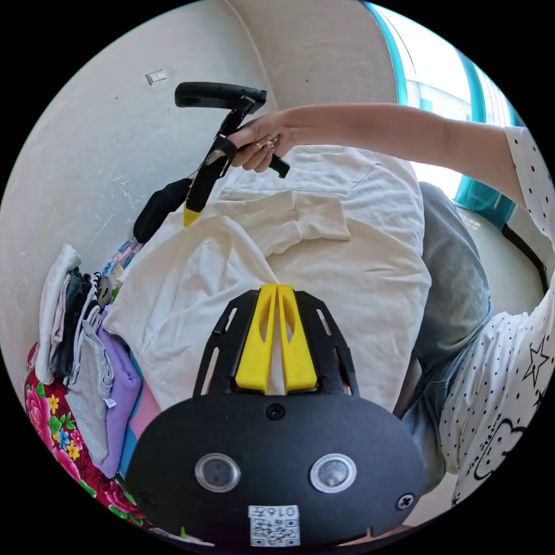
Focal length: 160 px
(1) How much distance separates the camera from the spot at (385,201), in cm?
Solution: 22.5 cm
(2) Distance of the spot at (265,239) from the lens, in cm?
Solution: 21.5 cm
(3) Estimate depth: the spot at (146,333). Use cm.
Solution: 20.1 cm
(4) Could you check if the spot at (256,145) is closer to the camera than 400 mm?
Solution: yep
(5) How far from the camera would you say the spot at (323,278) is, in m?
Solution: 0.186 m
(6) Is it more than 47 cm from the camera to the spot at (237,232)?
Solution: nope
